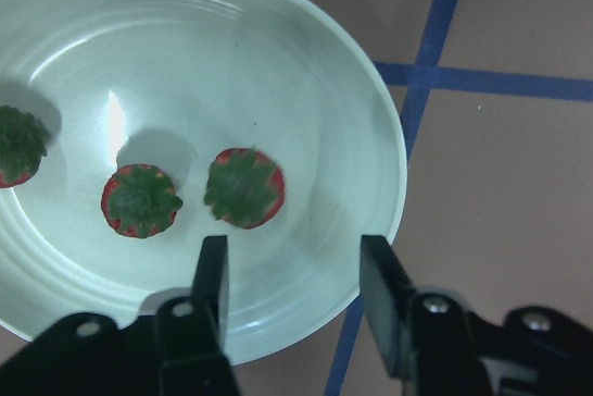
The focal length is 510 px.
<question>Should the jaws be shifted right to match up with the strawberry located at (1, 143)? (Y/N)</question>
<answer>N</answer>
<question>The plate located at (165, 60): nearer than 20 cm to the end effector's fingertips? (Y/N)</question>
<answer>Y</answer>
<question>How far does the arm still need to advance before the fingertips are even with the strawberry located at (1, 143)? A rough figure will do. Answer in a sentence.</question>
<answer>Looking down the gripper's axis, the fingertips are behind the strawberry located at (1, 143) by 3 cm.</answer>
